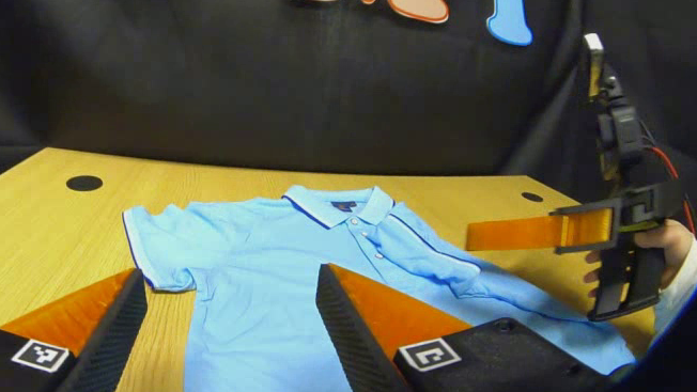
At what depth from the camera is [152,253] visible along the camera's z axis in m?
0.291

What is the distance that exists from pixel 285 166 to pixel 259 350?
44.0 centimetres

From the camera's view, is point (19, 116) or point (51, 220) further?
point (19, 116)

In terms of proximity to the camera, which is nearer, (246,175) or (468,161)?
(246,175)

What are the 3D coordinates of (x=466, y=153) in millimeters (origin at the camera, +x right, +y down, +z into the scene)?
(268, -92, 732)

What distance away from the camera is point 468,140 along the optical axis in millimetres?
715

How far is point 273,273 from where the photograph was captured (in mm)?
322

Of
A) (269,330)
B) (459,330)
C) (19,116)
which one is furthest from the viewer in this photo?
(19,116)

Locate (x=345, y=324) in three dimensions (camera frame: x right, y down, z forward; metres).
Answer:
(0.002, 0.053, 0.119)

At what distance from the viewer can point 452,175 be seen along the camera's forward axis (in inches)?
30.09

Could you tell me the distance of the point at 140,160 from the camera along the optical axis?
52.0 centimetres

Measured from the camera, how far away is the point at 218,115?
1.698 feet

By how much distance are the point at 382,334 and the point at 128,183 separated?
47.7cm

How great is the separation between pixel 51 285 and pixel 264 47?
475mm

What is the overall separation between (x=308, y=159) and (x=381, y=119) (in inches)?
6.31

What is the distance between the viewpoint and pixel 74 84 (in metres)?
0.392

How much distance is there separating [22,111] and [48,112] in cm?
5.5

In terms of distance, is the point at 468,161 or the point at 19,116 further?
the point at 468,161

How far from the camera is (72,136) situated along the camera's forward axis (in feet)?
1.461

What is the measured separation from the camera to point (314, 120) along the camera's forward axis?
580mm

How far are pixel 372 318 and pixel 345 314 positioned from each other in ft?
0.037

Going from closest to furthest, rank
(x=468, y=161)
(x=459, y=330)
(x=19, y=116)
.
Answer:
(x=459, y=330), (x=19, y=116), (x=468, y=161)

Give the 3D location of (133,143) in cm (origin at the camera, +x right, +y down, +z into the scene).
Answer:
(-36.6, -9.3, 49.5)
